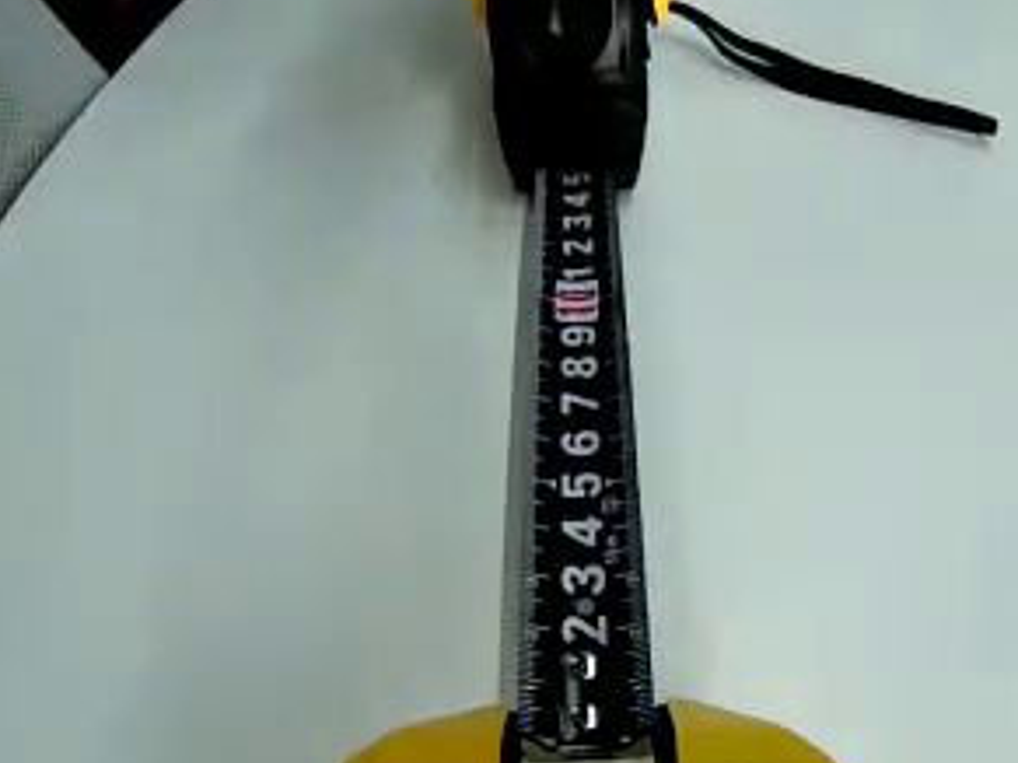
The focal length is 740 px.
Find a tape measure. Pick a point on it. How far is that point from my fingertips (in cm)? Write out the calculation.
Where the fingertips would meet: pixel (618, 701), depth ≈ 12.5 cm
Tape measure: pixel (578, 624), depth ≈ 12.9 cm
Forward = object depth - fingertip depth = 12.9 - 12.5 = 0.4 cm
Right of the fingertips ≈ -0.7 cm
Down from the fingertips ≈ -1.4 cm
Total distance = √(forward² + right² + down²) = √(0.4² + (-0.7)² + (-1.4)²) = 1.6 cm
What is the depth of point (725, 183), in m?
0.22
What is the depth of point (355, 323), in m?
0.19
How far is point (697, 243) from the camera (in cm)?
20.6
